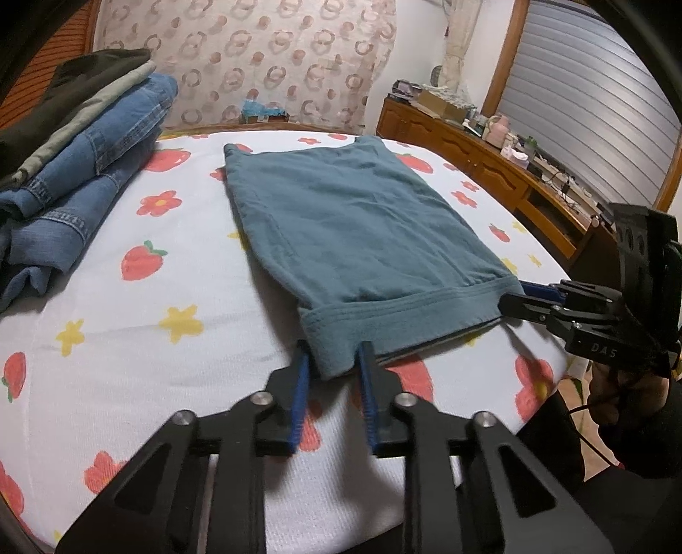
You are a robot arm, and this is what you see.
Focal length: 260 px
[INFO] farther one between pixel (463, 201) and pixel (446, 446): Pixel (463, 201).
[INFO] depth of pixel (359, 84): 170 cm.
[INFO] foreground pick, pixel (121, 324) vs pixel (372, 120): Pixel (121, 324).
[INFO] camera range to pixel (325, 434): 10 cm.
